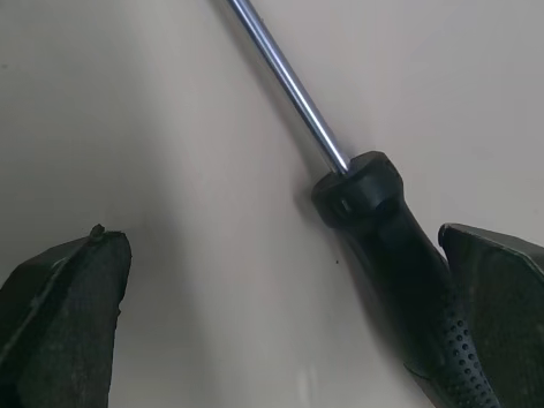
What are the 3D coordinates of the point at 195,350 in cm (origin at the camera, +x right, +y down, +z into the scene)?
(-1.7, 3.3, 10.2)

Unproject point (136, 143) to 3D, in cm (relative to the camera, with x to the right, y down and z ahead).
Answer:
(-2.8, -1.3, 9.3)

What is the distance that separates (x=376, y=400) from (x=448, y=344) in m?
0.027

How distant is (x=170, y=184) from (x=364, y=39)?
2.18 inches

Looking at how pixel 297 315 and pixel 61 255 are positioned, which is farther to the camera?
pixel 297 315

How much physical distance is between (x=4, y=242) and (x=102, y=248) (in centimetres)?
2.4

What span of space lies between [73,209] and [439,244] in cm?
8.2

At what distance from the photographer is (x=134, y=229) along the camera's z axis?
0.312 ft

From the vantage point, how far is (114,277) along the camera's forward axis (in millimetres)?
85

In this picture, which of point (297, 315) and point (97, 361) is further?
point (297, 315)

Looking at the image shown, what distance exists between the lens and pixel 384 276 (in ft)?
0.341

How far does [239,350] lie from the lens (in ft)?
0.346

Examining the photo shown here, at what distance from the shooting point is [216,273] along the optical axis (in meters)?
0.102

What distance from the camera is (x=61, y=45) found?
8.6 centimetres

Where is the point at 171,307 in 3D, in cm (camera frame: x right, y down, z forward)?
(-2.2, 2.3, 9.9)

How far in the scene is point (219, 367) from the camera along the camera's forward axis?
0.343ft

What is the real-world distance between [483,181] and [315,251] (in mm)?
49

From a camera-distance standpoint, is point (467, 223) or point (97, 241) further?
point (467, 223)

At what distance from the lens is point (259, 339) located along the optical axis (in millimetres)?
107

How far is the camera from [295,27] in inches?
3.88

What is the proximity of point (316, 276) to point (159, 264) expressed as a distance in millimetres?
37
